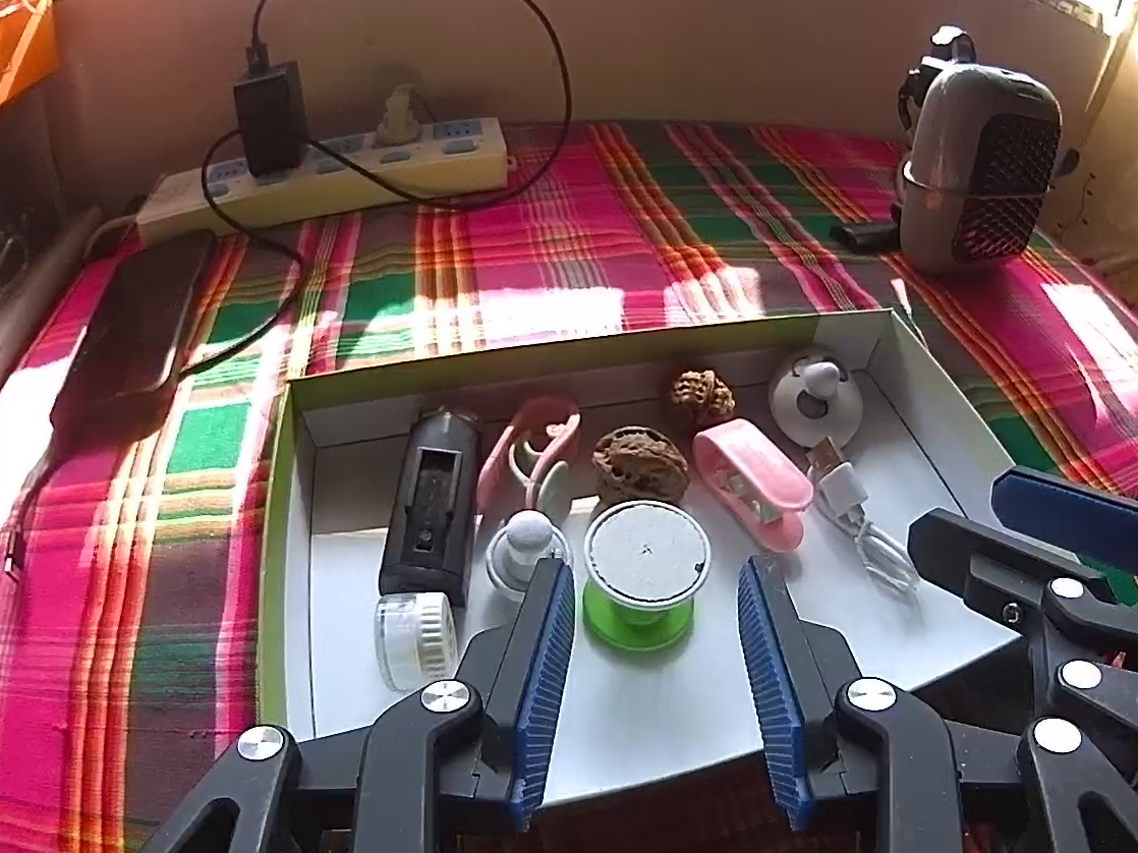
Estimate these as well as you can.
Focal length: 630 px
If you edit the photo so the grey heater and the pink clip trade places, would the grey heater then be on the left or right of the pink clip?
(A) right (B) left
=> (B)
If air were blown at the dark phone from the photo's middle outward, which way would the dark phone be pushed, right or left?
(A) right (B) left
=> (B)
From the camera's view, which way should the power strip be slid if it is meant to get closer to the dark phone sideways: right or left?
(A) right (B) left
=> (B)
To remove the pink clip from the shot by discarding one half, left or right, which half goes?
(A) left (B) right
=> (B)
Which way would you flick the black cylinder at [431, 509], right or left from the camera's view, to shrink its gap to the green spool?
(A) left (B) right
=> (B)
Suppose a calibration error shifted a marker from the power strip to the green spool. In which direction is the shift, left or right?
(A) right (B) left
=> (A)
